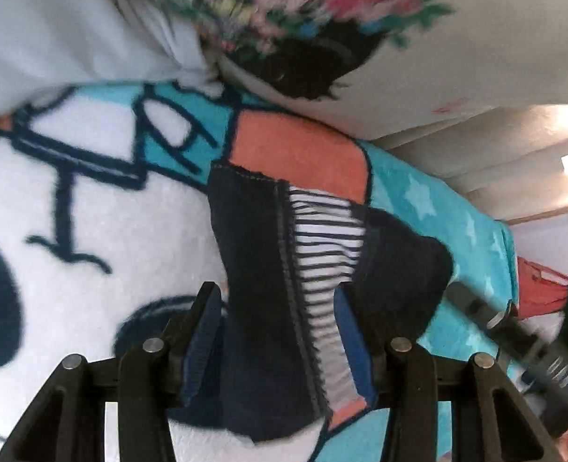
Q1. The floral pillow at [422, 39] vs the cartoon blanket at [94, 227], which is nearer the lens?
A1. the floral pillow

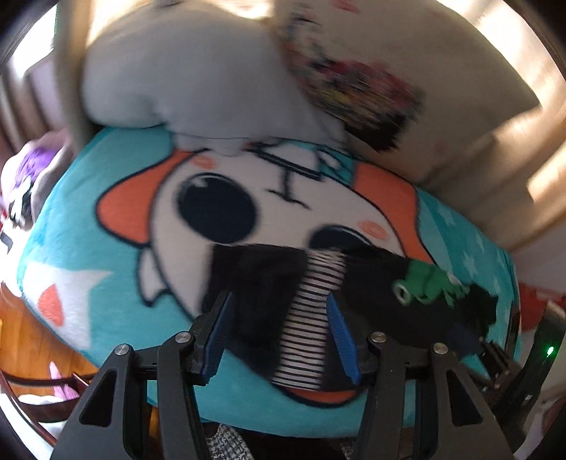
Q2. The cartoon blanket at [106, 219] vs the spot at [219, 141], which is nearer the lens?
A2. the cartoon blanket at [106, 219]

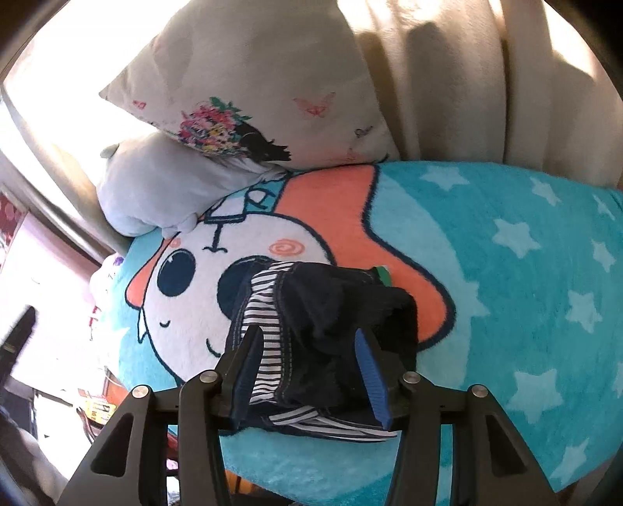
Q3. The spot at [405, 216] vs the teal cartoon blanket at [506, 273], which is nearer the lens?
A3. the teal cartoon blanket at [506, 273]

